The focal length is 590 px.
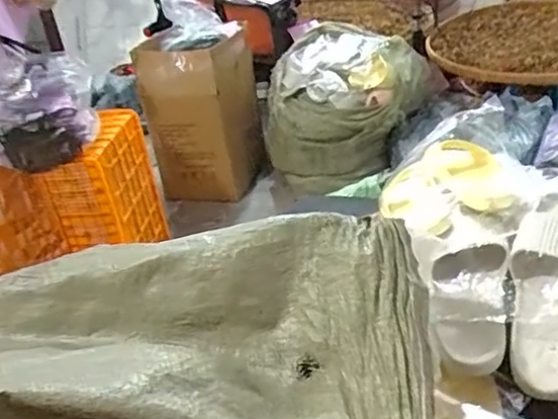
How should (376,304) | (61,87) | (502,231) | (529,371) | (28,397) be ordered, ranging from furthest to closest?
1. (61,87)
2. (502,231)
3. (529,371)
4. (376,304)
5. (28,397)

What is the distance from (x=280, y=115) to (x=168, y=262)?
167.3 cm

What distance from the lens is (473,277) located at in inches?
29.76

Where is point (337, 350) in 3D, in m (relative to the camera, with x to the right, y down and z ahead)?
(0.059, 0.143, 0.601)

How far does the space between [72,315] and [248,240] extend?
0.681ft

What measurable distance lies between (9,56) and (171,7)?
0.748 m

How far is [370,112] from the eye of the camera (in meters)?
2.152

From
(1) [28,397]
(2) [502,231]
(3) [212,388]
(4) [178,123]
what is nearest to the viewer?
(1) [28,397]

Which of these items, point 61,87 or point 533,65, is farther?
point 533,65

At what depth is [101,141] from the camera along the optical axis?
1714 mm

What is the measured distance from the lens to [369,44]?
213.2cm

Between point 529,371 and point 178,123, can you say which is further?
point 178,123

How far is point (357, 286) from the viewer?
0.600m

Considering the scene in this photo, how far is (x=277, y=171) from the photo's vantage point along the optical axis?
2.376 m

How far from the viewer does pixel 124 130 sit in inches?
72.13

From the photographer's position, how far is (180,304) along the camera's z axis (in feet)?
2.098

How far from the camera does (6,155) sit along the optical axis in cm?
163.5

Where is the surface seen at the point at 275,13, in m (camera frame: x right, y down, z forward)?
(-0.014, -0.813, 2.443)

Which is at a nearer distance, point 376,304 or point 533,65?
point 376,304

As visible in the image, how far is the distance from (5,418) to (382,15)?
2.635 m

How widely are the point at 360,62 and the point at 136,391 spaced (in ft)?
6.001

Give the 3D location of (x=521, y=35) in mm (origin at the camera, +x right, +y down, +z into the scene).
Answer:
(1053, -754, 2506)

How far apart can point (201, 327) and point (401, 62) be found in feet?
5.477
